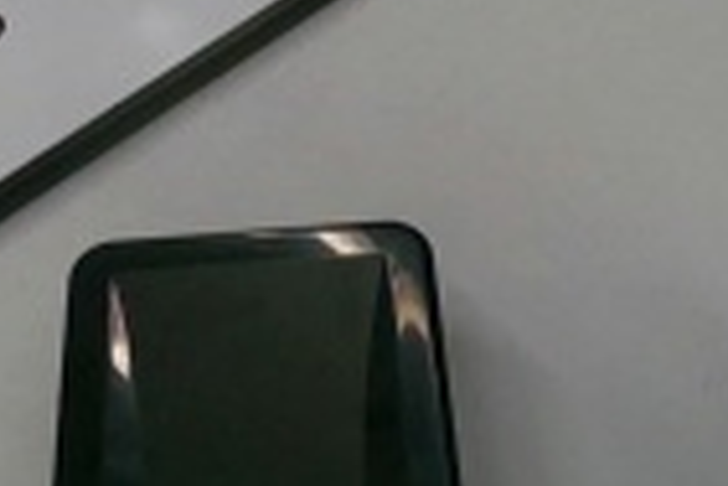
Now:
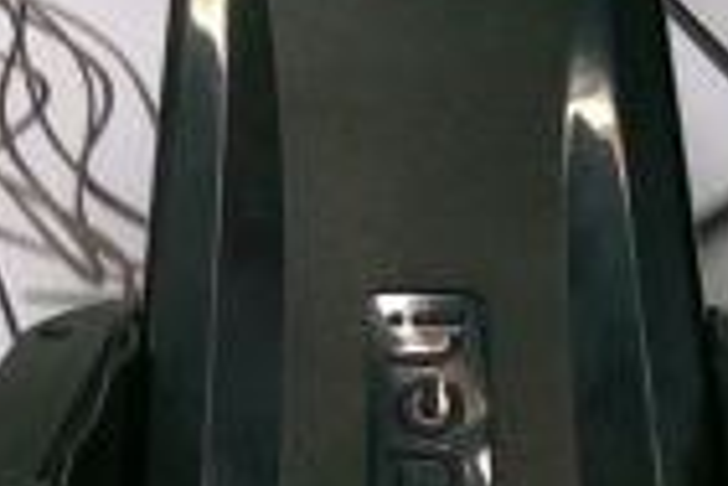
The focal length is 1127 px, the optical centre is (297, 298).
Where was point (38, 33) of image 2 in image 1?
out of view
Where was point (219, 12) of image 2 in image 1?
moved
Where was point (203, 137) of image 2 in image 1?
moved
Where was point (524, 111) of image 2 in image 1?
moved
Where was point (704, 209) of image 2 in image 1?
out of view
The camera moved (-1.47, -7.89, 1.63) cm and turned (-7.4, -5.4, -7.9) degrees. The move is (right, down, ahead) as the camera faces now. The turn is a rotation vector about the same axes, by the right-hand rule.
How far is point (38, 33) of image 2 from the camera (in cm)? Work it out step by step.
Match in image 1: out of view, so can't triangulate
Depth by eye: about 20.7 cm
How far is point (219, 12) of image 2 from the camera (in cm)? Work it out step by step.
Match in image 1: it moved, so can't triangulate
Depth by eye: about 9.1 cm
